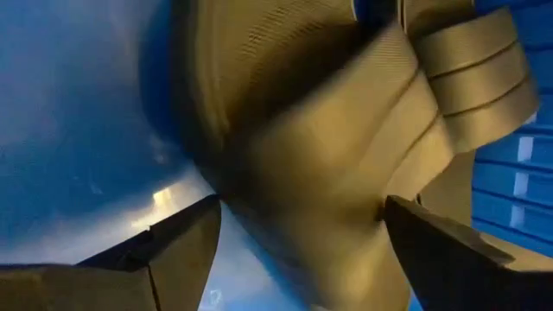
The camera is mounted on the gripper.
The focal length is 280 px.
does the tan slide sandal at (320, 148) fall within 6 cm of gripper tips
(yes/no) Yes.
